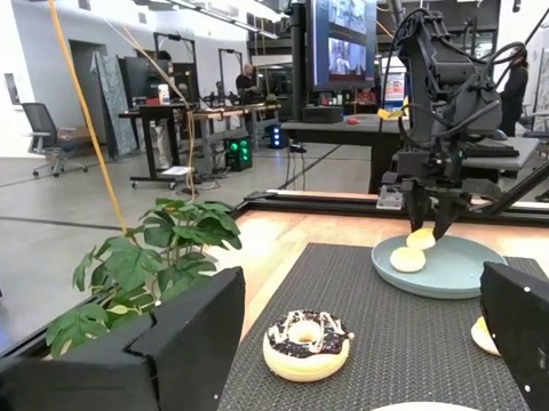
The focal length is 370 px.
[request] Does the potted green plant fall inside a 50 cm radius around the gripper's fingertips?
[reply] Yes
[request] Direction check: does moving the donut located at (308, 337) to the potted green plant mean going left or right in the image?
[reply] Left
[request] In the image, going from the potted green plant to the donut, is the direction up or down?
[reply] Down
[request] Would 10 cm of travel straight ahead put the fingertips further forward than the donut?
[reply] No
